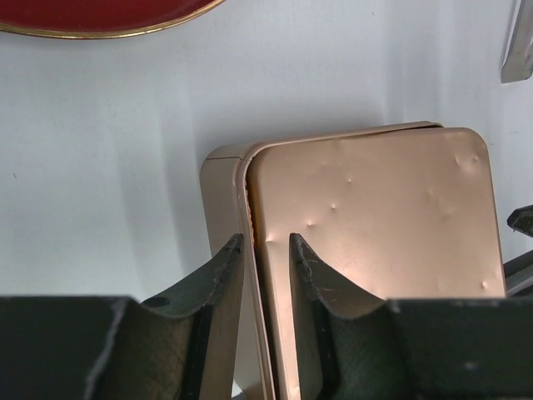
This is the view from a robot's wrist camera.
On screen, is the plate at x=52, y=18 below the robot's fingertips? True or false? False.
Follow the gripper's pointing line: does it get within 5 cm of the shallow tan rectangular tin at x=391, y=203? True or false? False.
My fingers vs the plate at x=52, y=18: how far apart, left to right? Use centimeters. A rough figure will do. 10 cm left.
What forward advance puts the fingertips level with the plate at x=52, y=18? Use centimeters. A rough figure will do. Roughly 9 cm.
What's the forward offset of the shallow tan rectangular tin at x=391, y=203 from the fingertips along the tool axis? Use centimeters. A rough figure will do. Roughly 5 cm.
